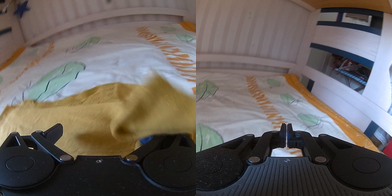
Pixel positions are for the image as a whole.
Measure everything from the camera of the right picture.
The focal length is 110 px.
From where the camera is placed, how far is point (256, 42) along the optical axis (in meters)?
0.939

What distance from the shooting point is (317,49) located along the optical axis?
1.232 m

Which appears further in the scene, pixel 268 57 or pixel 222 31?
pixel 268 57

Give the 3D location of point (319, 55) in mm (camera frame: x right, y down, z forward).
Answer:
(328, -541, 1336)

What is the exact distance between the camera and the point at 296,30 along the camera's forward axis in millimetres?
1099

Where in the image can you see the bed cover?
(235, 105)

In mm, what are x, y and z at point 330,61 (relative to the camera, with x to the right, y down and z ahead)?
(549, -548, 1551)

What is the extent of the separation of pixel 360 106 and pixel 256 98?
0.744m

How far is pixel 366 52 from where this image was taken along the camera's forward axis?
0.640m

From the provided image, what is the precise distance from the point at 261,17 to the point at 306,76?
0.777 metres

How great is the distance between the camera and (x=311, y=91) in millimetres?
1119

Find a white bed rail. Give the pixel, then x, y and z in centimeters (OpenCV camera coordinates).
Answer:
(348,96), at (42.2, -1.2, 79.2)

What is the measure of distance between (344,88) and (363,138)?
40.4cm

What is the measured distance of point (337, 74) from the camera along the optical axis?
56.52 inches

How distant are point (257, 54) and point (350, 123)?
1.023 metres

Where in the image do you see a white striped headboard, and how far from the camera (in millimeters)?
(235,37), 810 millimeters

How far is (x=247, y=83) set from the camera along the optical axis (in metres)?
0.894

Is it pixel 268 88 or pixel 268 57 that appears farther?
pixel 268 57

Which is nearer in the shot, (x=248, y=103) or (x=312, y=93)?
(x=248, y=103)

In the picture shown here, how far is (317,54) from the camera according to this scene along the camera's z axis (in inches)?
50.81
